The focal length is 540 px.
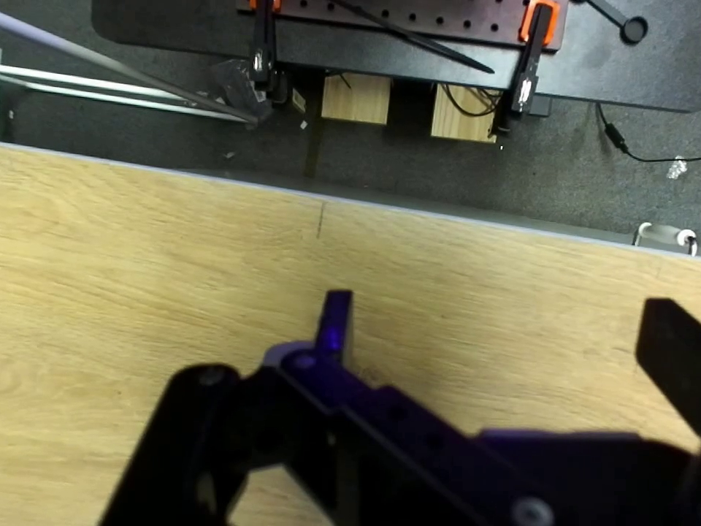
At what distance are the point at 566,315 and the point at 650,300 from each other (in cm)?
23.7

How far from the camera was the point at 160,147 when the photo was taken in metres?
1.300

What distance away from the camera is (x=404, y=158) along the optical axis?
48.42 inches

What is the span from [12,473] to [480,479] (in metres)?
0.468

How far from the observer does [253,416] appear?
11.3 centimetres

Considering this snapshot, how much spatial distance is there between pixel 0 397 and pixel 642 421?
477 mm

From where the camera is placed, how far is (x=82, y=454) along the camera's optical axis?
0.420 meters

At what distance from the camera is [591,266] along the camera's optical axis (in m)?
0.370

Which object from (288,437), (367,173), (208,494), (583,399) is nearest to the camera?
(208,494)

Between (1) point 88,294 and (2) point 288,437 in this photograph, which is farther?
(1) point 88,294

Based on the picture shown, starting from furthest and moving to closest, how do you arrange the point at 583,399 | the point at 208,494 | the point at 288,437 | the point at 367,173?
the point at 367,173 > the point at 583,399 > the point at 288,437 > the point at 208,494

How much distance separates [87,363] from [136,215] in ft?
0.383

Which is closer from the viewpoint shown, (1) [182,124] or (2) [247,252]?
(2) [247,252]

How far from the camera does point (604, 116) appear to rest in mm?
1159

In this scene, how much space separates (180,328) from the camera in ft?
1.318

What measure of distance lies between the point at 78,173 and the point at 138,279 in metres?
0.085

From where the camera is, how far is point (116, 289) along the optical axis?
40.3 centimetres

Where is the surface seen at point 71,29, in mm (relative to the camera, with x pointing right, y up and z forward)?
(-640, 538, 1281)

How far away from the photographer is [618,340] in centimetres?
37.4

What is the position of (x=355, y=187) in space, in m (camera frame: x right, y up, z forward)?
(0.012, 0.177, 1.253)

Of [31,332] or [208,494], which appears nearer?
[208,494]

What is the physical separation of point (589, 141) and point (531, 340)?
0.949 metres

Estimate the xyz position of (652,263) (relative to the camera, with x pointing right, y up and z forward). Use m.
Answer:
(0.214, 0.000, 0.366)
